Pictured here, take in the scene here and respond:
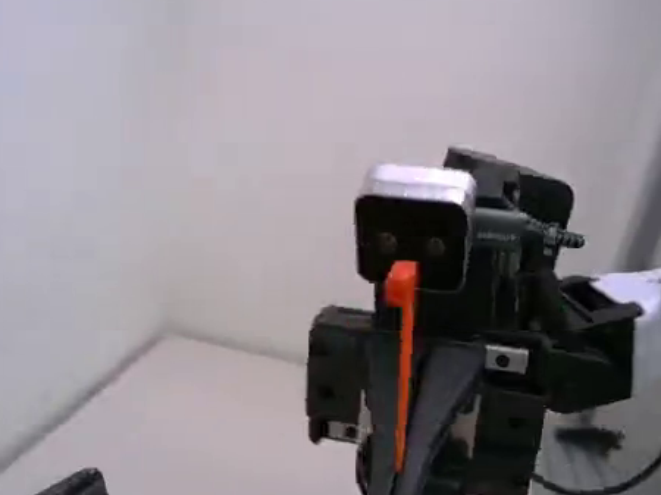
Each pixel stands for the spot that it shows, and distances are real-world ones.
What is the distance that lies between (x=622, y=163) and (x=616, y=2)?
0.241 m

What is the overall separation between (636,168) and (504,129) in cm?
22.2

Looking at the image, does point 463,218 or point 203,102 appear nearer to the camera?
point 463,218

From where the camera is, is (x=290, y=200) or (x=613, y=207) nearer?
(x=613, y=207)

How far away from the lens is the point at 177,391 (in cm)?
93.0

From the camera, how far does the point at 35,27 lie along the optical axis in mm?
675

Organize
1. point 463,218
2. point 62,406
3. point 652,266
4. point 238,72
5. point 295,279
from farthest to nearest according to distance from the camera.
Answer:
point 295,279 > point 238,72 > point 652,266 > point 62,406 > point 463,218

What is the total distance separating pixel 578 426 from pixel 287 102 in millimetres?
728

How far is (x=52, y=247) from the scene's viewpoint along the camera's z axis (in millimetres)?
760

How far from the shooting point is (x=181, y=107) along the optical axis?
1.026 m

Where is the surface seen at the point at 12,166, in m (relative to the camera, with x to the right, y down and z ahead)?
(-0.345, -0.087, 0.671)

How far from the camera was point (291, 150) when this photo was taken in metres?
1.004

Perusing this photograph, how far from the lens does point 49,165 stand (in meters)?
0.730

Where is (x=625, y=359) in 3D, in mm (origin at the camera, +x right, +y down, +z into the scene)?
(174, 65, 318)

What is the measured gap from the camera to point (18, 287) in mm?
709

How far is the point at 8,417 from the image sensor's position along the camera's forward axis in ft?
2.386

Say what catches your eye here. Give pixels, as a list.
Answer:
- tie (404, 357)

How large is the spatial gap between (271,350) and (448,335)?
892 millimetres
